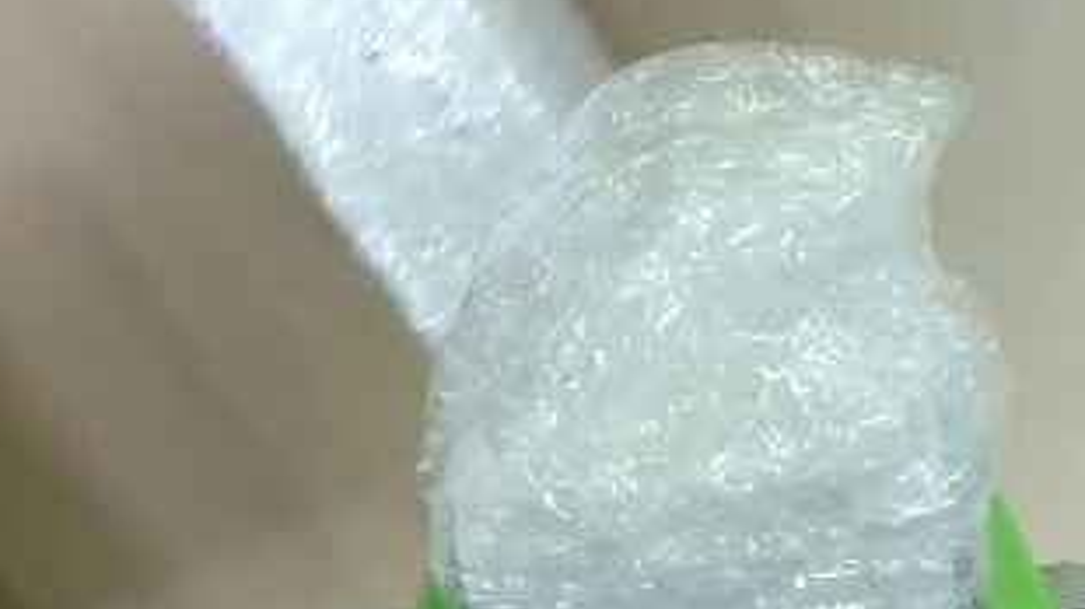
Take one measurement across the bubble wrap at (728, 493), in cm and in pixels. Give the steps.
True size ~ 5.0 cm
Edge pixels: (424, 475), (983, 509)
Apparent size = sqrt((983 - 424)**2 + (509 - 475)**2) = 560 px
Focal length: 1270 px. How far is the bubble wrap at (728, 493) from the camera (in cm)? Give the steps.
Distance = focal length * true size / apparent size = 1270 * 5.0 / 560 = 11.3 cm
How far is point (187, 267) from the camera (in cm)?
33.9
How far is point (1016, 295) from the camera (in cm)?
32.5
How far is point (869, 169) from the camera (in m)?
0.124
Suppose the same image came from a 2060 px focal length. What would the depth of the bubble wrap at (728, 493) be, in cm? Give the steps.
Distance = focal length * true size / apparent size = 2060 * 5.0 / 560 = 18.4 cm
